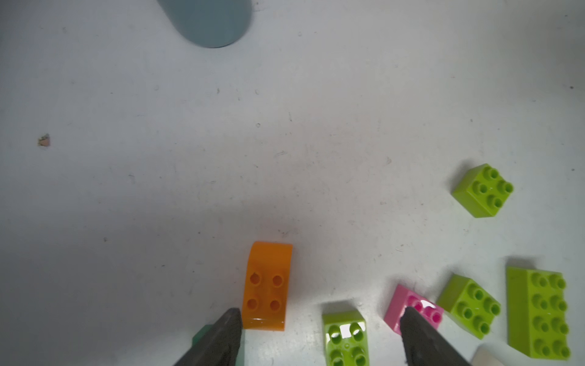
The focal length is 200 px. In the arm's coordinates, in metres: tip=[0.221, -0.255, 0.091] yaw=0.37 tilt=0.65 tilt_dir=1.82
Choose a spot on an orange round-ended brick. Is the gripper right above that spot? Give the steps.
Orange round-ended brick: pixel (268, 285)
Going straight down, the gripper lands at: (302, 278)
Gap right in the image ≈ -0.025 m
Gap up in the image ≈ -0.002 m
Image right, in the arm's axes = (cos(yaw), sin(yaw)) = (cos(0.37), sin(0.37)) = (0.932, 0.362)
Image up, in the arm's axes = (-sin(yaw), cos(yaw)) = (-0.362, 0.932)
Move = gap right * image right + gap up * image up = -0.025 * (0.932, 0.362) + (-0.002) * (-0.362, 0.932) = (-0.023, -0.011) m
Target = tip + move = (0.221, -0.255) + (-0.023, -0.011) = (0.198, -0.266) m
Length of the move = sqrt((-0.023)^2 + (-0.011)^2) = 0.025 m
Lined up (within 0.02 m)? 0.025 >= 0.02, so no
